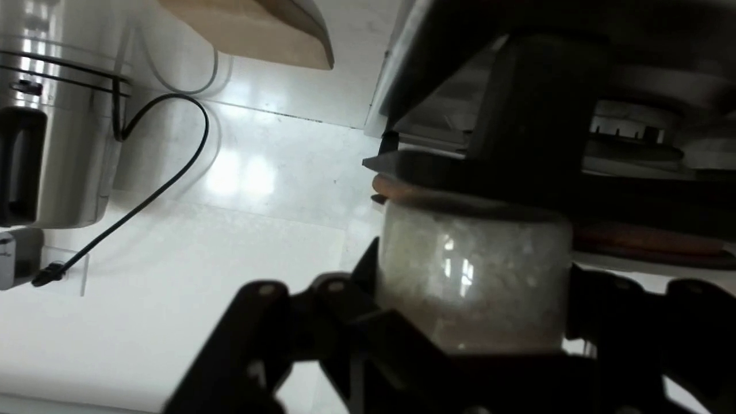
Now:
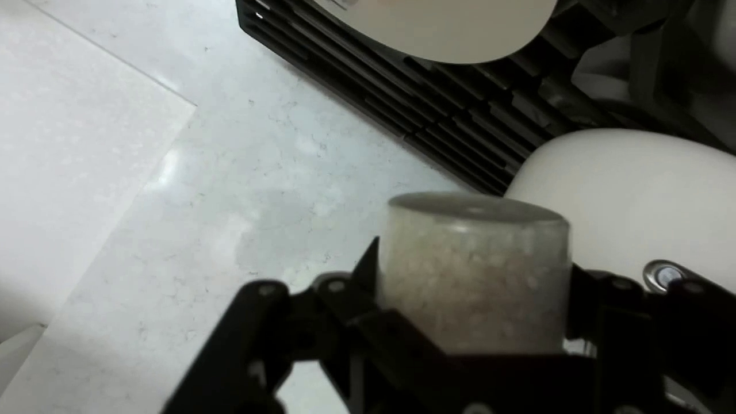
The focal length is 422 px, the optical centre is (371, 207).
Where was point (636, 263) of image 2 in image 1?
out of view
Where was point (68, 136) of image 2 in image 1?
hidden
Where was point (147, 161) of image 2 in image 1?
hidden
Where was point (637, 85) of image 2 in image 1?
out of view
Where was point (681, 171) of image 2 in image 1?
out of view
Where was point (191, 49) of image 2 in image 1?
[324, 187]
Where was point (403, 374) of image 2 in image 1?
on the gripper
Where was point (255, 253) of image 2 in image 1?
hidden
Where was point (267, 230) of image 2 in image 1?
hidden
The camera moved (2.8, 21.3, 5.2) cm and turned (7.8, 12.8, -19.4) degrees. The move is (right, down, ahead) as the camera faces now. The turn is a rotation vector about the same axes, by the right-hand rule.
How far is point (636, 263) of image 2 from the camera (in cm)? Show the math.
Same point in image 1: out of view, so can't triangulate
Depth by eye ≈ 22.1 cm
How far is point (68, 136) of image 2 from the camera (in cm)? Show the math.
Same point in image 1: hidden, so can't triangulate
Depth by eye ≈ 53.2 cm
